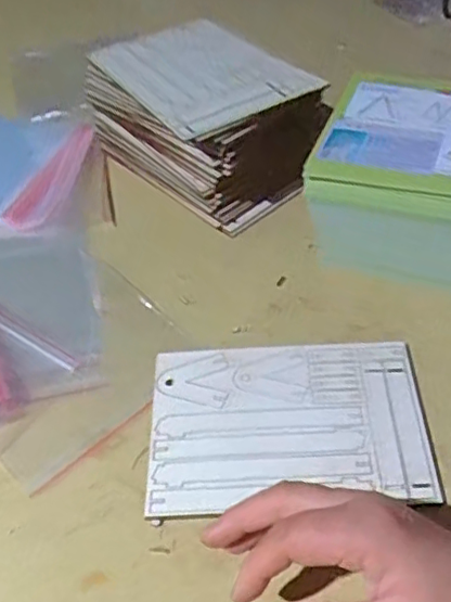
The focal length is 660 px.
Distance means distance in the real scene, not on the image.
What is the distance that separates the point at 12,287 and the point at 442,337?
341 millimetres

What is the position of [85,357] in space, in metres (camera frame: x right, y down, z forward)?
(-0.104, 0.042, 0.492)

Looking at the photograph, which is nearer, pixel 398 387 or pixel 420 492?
pixel 420 492

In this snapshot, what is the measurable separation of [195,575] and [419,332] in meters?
0.24

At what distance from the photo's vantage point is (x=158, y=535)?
0.39 metres

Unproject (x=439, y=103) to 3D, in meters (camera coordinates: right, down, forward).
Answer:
(0.167, -0.153, 0.518)

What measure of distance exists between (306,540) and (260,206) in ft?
1.12

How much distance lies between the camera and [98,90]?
0.62 m

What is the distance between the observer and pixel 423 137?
49.7cm

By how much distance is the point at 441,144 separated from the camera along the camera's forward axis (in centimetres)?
48.7

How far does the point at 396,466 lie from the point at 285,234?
0.24 m

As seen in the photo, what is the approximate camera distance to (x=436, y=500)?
1.270 ft

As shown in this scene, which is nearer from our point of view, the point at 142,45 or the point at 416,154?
the point at 416,154

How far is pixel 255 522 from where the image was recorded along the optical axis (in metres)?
0.34

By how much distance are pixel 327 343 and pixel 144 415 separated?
0.476ft

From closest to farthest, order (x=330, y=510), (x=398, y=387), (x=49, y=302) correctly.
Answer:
(x=330, y=510) < (x=398, y=387) < (x=49, y=302)

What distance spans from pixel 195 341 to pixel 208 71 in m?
0.25

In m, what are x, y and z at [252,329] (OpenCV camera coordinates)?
(0.020, 0.021, 0.498)

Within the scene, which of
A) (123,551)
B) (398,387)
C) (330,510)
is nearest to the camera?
(330,510)

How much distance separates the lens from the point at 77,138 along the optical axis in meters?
0.66

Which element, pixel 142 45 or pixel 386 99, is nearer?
pixel 386 99

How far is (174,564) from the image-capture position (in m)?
0.38

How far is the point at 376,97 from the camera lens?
54.8 cm
